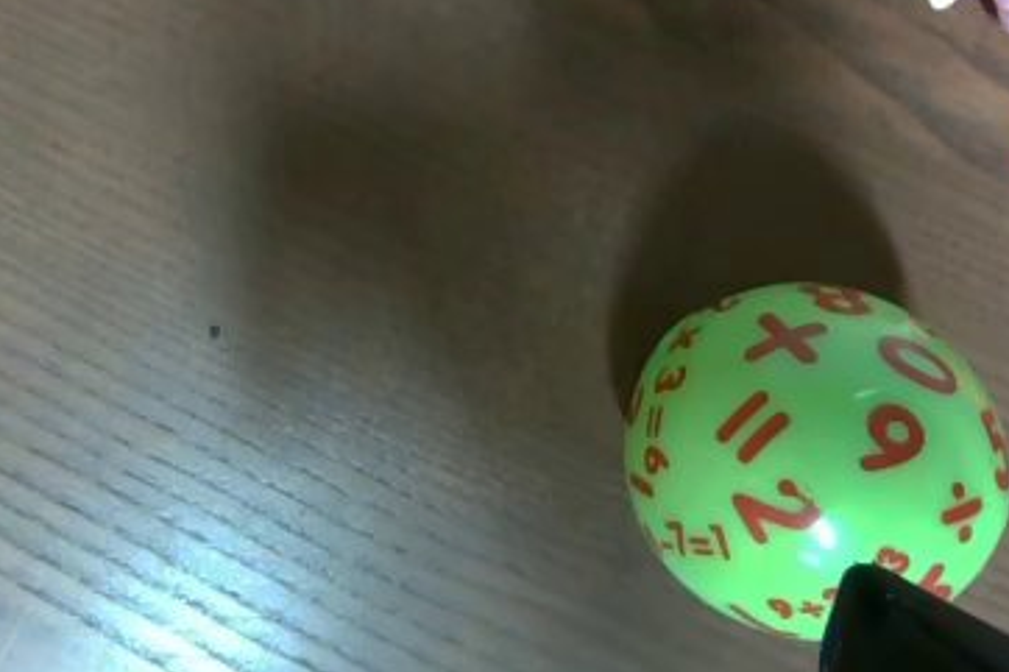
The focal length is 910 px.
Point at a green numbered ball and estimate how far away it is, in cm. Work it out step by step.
Location: (815, 436)
Endpoints: (637, 509), (989, 401)
Apparent size = sqrt((989 - 637)^2 + (509 - 401)^2) = 368 px
Real size ≈ 6.1 cm
Depth = focal length * real size / apparent size = 910 * 6.1 / 368 = 15.1 cm
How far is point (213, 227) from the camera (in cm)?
20.7
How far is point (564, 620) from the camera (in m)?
0.207
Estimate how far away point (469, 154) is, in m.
0.208
